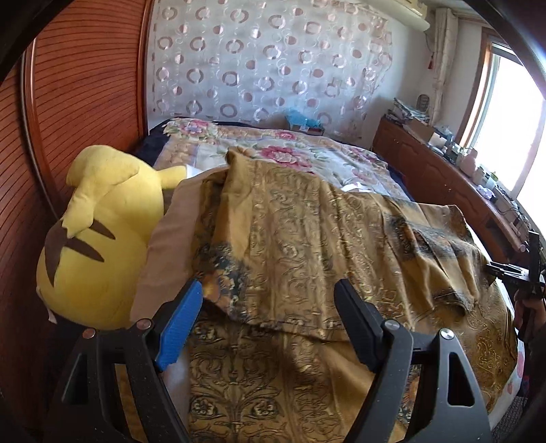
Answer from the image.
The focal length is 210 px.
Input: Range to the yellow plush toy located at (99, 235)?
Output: 272 millimetres.
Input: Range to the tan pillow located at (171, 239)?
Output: 183 millimetres.
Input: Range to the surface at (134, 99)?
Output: 708 millimetres.
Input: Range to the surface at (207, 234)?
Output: 178 millimetres.
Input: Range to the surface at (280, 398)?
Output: 113 millimetres.
